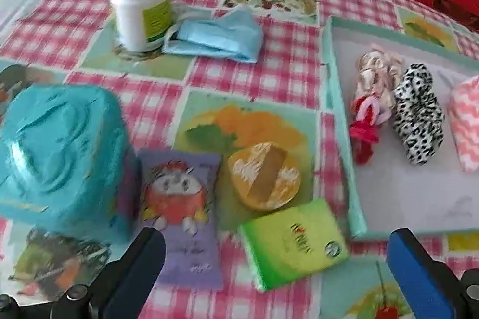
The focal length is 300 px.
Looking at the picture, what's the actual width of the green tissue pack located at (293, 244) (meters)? That'd be about 0.05 m.
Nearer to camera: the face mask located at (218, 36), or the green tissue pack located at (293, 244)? The green tissue pack is in front.
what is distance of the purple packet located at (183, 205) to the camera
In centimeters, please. Estimated at 19 cm.
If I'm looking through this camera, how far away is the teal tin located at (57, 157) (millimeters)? It's about 112 mm away.
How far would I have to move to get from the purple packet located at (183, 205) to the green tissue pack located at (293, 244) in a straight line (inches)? 3 in or so.
